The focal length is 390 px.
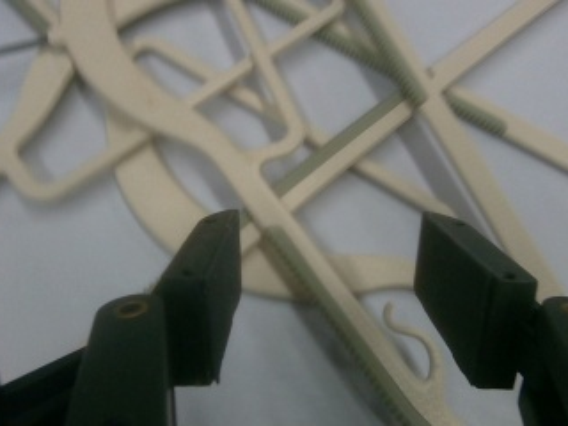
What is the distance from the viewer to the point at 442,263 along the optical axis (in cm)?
8.6

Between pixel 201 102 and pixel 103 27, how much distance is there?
0.053 m

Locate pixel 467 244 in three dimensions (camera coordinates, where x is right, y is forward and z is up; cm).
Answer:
(3.9, 8.0, -0.7)

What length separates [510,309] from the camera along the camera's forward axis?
0.068m

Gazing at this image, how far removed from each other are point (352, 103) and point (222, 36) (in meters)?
0.064

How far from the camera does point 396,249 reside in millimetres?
143

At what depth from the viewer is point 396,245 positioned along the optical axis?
14.3 cm

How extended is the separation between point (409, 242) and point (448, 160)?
0.134 feet

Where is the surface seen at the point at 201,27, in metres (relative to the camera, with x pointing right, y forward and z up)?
(-0.036, 0.170, 0.082)

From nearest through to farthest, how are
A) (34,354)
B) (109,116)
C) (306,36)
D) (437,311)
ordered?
(437,311), (34,354), (109,116), (306,36)

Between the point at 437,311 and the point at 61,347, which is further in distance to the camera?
the point at 61,347

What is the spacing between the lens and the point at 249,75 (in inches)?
6.44

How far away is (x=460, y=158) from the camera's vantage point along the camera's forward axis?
157 mm

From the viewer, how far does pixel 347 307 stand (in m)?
0.129

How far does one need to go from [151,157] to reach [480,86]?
14.6cm

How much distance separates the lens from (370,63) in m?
0.171

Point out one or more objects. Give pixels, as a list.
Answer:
- ribbed hanger bar (309, 274)

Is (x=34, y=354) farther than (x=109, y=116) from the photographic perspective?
No
